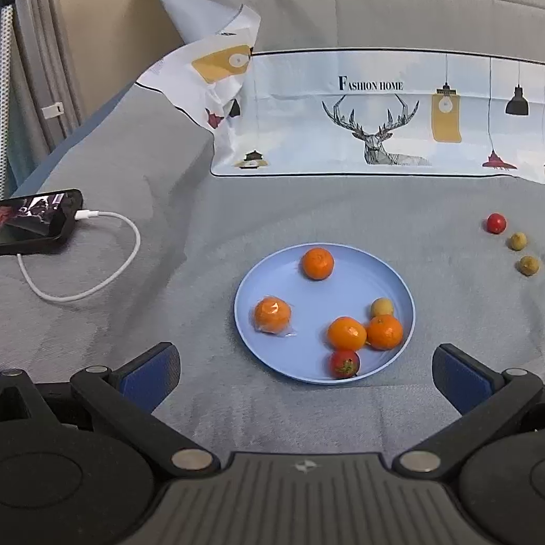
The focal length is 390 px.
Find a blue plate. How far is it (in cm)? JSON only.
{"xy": [268, 277], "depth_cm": 46.6}
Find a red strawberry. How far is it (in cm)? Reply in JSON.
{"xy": [345, 364], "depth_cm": 35.9}
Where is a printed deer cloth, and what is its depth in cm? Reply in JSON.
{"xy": [425, 123], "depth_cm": 73.3}
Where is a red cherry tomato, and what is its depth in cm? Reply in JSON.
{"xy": [496, 222], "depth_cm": 54.0}
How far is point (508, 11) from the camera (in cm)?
59.8
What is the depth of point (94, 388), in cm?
8.1
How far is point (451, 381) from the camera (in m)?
0.121
